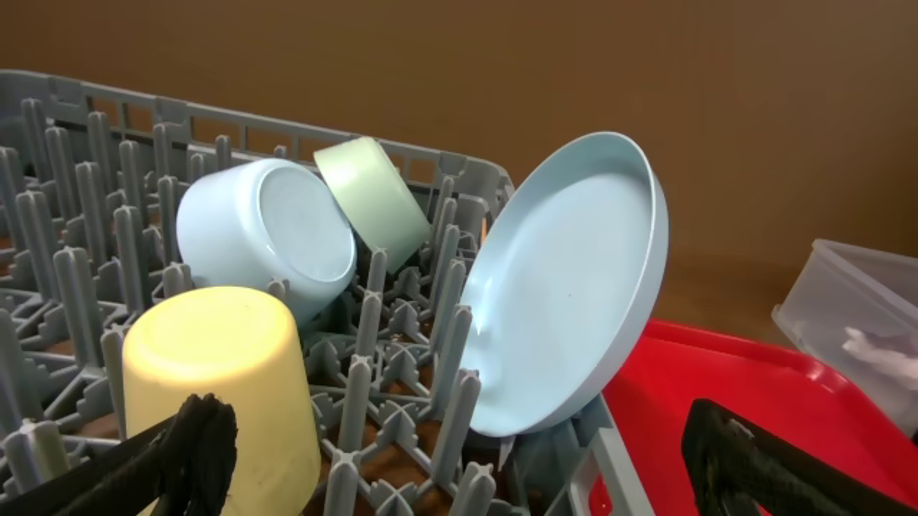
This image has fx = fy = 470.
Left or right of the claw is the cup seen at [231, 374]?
left
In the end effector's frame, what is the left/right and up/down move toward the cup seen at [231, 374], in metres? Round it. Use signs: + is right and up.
(-0.07, -0.03)
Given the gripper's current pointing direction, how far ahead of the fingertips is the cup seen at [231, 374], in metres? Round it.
0.05
